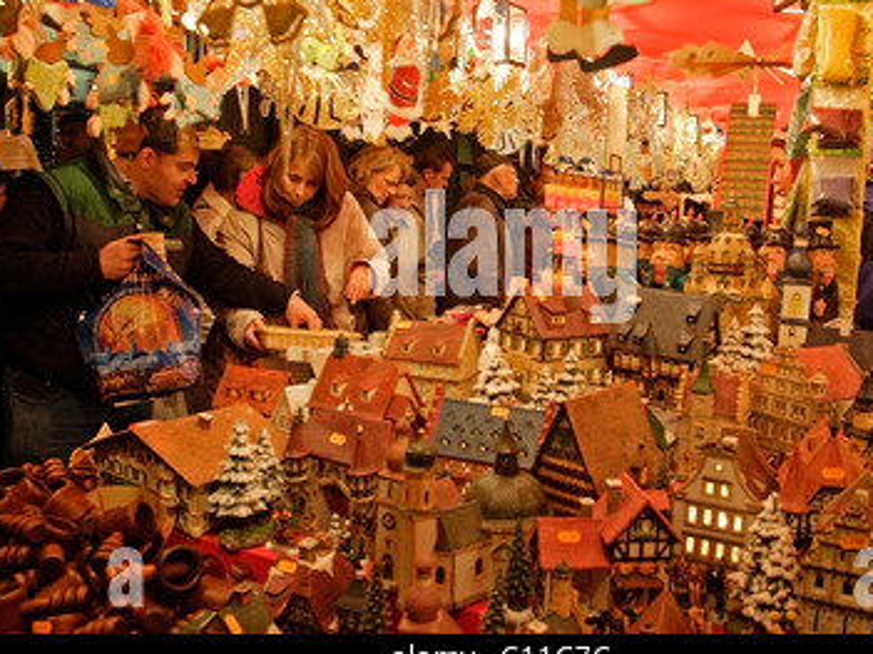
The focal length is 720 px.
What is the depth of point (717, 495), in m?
2.070
